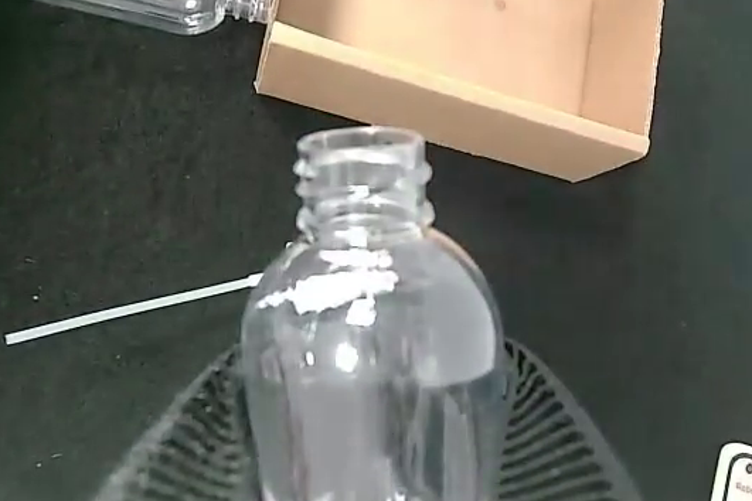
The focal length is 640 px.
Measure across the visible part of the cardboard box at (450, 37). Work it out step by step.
True size: about 15.3 cm
Endpoints: (272, 20), (659, 57)
Size in the image = sqrt((659 - 272)^2 + (57 - 20)^2) = 389 px
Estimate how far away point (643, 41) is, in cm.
26.0
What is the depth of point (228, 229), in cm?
24.5
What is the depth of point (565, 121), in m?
0.23
